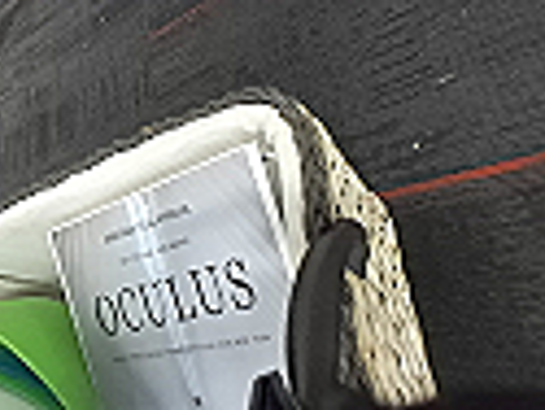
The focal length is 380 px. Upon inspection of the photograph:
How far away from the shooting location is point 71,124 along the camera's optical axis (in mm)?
613

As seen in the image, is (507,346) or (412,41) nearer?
(507,346)

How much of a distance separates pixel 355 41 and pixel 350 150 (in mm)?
120

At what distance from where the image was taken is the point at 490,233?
13.29 inches

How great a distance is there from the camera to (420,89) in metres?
0.380

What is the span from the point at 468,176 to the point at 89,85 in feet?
1.865

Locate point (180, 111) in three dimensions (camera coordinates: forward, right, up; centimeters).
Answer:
(50.9, -12.5, 12.8)

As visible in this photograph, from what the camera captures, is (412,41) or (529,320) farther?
(412,41)

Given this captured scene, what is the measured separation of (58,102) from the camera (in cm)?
63.9

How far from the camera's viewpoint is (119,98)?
57.1cm

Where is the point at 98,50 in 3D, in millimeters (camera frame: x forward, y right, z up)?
(613, -293, 261)

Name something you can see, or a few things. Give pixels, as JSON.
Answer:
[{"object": "basket", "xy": [385, 285]}, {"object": "white box lettered OCULUS", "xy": [180, 285]}]

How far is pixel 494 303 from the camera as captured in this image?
0.328 meters

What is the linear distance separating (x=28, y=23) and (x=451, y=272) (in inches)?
34.00

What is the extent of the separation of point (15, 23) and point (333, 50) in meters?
0.720

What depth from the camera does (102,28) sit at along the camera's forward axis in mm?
616

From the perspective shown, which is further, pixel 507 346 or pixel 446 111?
pixel 446 111

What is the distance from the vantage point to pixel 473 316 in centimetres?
33.3
